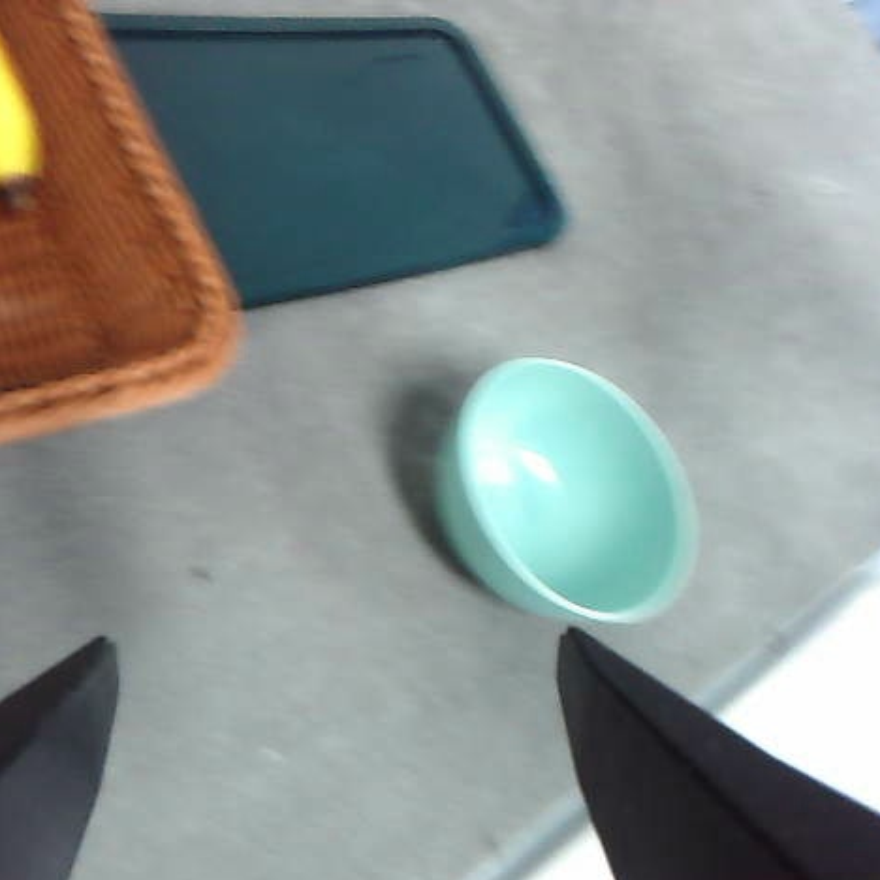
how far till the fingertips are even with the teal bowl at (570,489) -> 289mm or so.
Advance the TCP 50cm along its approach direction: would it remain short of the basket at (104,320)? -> no
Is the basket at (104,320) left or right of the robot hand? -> Left, judging by the image.
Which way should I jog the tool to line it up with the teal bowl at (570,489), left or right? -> I'd say right.
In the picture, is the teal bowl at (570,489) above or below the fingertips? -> The teal bowl at (570,489) appears above the fingertips in the picture.
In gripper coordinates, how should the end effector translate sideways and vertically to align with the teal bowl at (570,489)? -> The gripper should go 114mm to the right and 96mm down.
